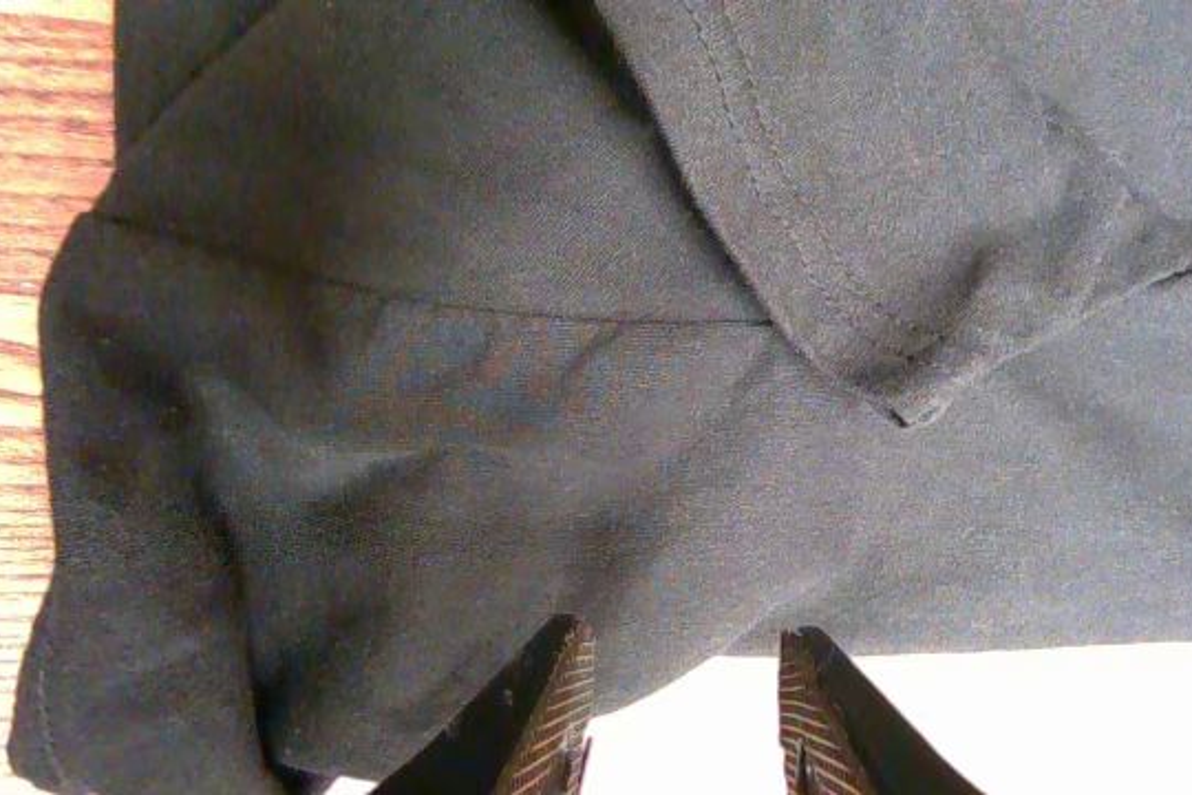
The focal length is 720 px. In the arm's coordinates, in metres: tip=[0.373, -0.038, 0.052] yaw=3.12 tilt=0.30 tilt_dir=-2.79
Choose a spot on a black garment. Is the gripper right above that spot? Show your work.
Black garment: at (508, 327)
Where the gripper would land: (608, 468)
Error right in the image ≈ -0.019 m
Error up in the image ≈ 0.031 m
Image right, in the arm's axes = (cos(yaw), sin(yaw)) = (cos(3.12), sin(3.12)) = (-1.000, 0.022)
Image up, in the arm's axes = (-sin(yaw), cos(yaw)) = (-0.022, -1.000)
Move = error right × image right + error up × image up = -0.019 × (-1.000, 0.022) + 0.031 × (-0.022, -1.000) = (0.018, -0.031) m
New position = tip + move = (0.373, -0.038) + (0.018, -0.031) = (0.391, -0.069) m
Distance to move = √(0.018² + (-0.031)²) = 0.036 m
Lined up (within 0.02 m)? 0.036 ≥ 0.02, so no
